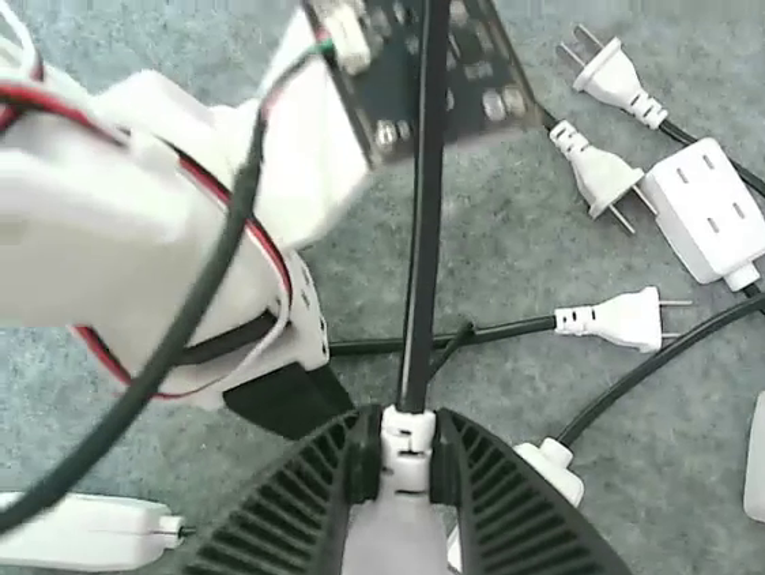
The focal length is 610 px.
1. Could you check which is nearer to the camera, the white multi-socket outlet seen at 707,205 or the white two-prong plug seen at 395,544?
The white two-prong plug
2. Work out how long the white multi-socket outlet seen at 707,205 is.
Approx. 0.058 meters
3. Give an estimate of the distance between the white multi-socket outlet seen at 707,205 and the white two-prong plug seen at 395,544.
Approx. 0.174 meters
